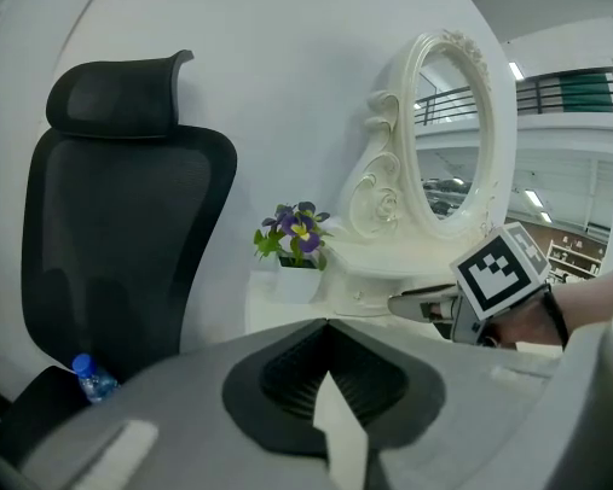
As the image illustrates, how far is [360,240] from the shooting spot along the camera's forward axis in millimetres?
366

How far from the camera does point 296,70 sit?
294 mm

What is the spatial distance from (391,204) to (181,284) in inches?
15.50

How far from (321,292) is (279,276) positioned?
0.248 feet

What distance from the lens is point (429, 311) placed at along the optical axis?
183mm

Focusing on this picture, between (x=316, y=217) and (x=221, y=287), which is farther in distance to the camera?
(x=221, y=287)

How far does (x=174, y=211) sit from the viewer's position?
0.231m

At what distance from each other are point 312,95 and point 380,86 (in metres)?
0.186

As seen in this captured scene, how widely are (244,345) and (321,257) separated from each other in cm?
19.9

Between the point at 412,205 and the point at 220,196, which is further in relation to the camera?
the point at 412,205

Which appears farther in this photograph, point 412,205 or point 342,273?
point 412,205

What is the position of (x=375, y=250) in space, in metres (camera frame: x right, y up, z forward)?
(0.140, -0.013, 0.356)

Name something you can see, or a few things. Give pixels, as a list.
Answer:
- blue-capped bottle (92, 375)
- black office chair (117, 244)

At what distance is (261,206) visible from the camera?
0.375 meters

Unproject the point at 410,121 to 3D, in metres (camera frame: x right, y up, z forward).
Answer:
(0.215, 0.259, 0.295)

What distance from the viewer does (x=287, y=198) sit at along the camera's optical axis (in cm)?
38.4

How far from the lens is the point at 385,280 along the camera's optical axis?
26.2 centimetres

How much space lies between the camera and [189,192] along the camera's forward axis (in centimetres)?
23.5
